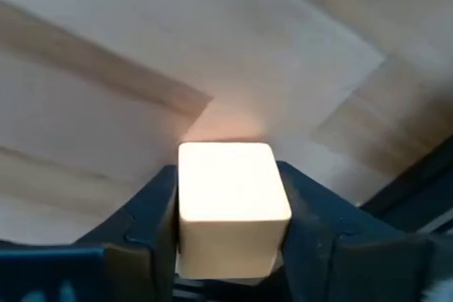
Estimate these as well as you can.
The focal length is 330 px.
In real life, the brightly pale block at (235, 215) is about 4.0 centimeters long.
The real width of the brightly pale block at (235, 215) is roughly 2.8 centimeters.
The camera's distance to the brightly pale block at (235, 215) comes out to 8.3 centimeters.
